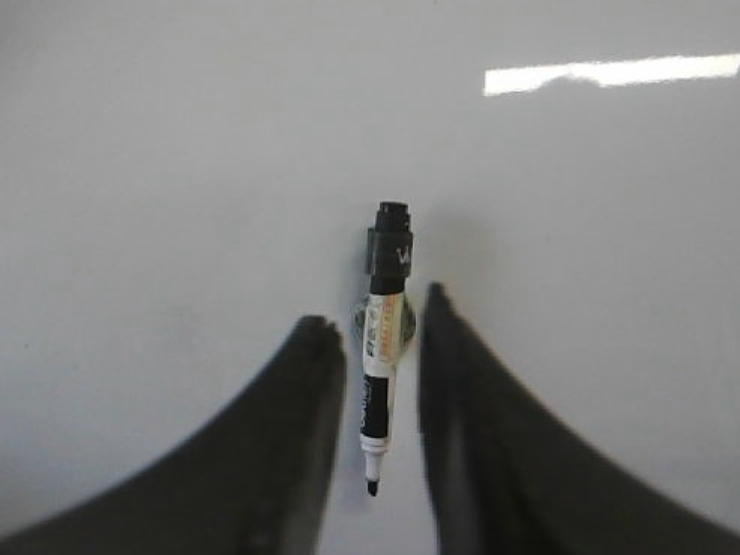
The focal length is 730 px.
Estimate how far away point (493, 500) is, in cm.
7.8
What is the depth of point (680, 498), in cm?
35.6
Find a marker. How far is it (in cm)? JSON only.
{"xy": [389, 239], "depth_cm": 33.3}
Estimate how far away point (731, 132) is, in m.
0.346
